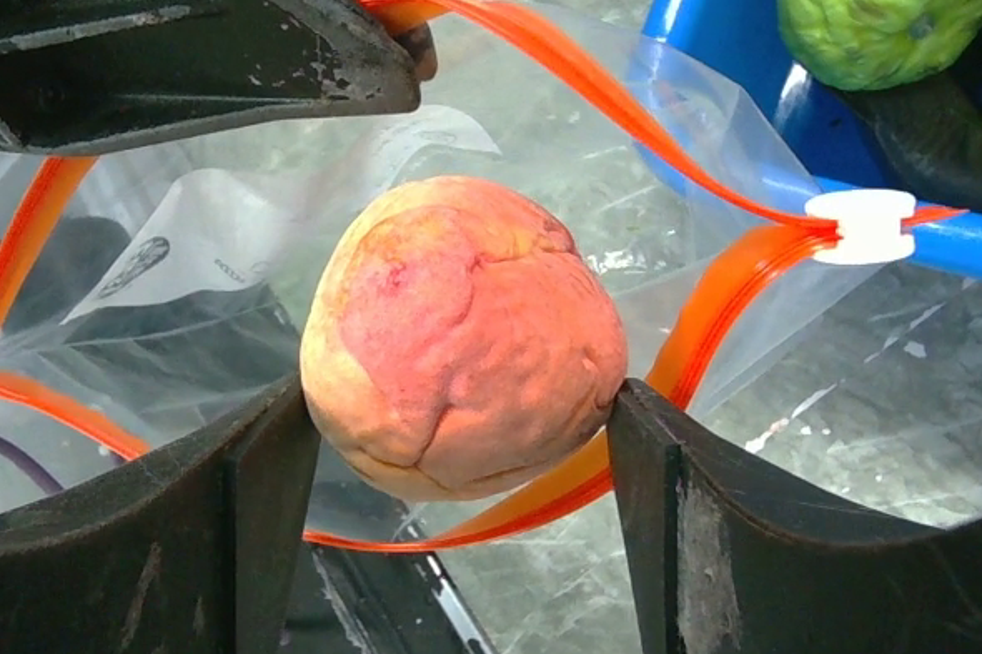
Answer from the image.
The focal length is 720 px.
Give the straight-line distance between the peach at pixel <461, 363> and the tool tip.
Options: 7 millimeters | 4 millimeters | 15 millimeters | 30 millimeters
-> 30 millimeters
